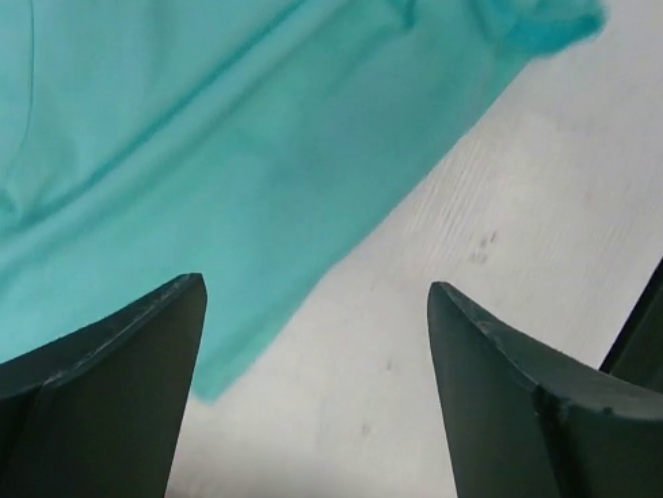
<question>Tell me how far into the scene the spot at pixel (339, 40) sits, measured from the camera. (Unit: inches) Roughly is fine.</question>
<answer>It's about 12in away.</answer>
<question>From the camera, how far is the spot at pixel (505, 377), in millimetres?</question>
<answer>It's about 84mm away.</answer>
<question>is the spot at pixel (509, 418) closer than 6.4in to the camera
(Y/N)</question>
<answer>Y</answer>
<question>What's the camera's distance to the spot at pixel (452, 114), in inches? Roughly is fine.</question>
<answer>13in or so.</answer>
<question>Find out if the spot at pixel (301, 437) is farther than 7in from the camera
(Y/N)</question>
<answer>Y</answer>
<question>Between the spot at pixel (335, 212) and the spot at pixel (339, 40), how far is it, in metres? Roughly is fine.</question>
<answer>Roughly 0.11m.</answer>
